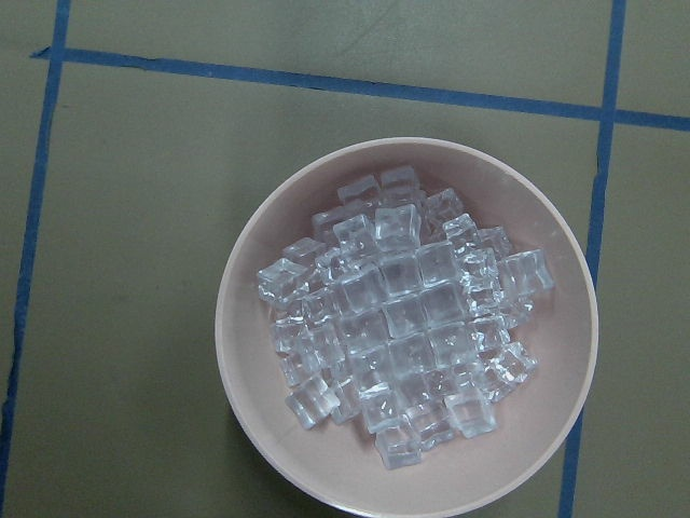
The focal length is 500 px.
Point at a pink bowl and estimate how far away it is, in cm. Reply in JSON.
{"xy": [331, 461], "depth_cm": 29.8}
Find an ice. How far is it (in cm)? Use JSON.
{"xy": [313, 401], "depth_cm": 31.2}
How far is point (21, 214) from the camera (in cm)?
36.1
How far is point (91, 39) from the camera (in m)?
0.363
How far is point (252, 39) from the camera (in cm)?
36.3
